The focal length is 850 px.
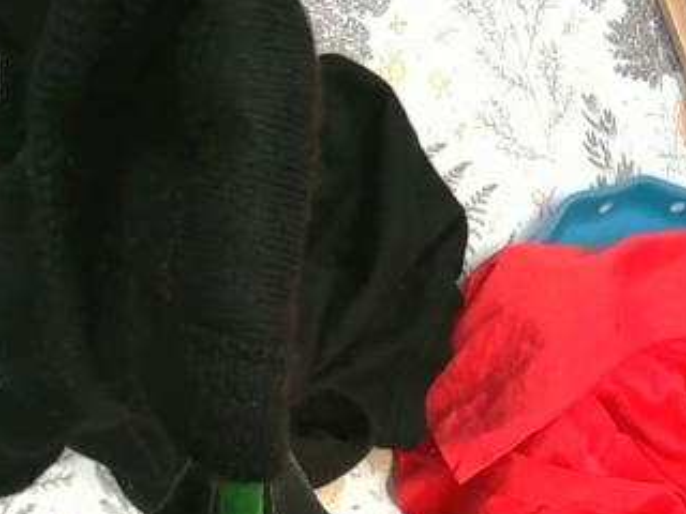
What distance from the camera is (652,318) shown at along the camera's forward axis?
45.2 cm

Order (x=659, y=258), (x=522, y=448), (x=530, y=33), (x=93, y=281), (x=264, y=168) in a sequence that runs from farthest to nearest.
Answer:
(x=530, y=33) → (x=659, y=258) → (x=522, y=448) → (x=93, y=281) → (x=264, y=168)

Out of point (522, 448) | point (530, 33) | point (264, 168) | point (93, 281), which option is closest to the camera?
point (264, 168)

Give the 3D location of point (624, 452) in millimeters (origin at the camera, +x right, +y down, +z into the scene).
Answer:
(138, 97, 422)

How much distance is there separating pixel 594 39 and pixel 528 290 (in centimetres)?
18.6

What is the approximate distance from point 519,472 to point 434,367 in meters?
0.066

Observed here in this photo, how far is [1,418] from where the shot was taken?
139 millimetres

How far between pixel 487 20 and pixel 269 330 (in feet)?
1.506

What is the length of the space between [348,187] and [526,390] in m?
0.135

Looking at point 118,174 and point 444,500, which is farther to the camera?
point 444,500

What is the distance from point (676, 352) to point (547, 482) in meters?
0.112

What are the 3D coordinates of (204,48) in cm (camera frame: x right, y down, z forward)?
(-1.4, -2.0, 8.5)

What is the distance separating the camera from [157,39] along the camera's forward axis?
9.2 cm

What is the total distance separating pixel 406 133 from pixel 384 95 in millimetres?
22

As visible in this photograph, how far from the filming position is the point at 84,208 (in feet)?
0.335

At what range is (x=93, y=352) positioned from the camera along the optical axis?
0.108m

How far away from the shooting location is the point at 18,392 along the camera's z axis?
0.441 ft

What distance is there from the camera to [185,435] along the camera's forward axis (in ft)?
0.289

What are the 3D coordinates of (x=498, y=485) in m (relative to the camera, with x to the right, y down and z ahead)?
(0.073, 0.108, 0.399)

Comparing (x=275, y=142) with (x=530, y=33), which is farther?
(x=530, y=33)

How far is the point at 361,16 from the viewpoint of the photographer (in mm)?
486

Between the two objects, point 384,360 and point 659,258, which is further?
point 659,258

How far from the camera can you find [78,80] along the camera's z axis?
95mm
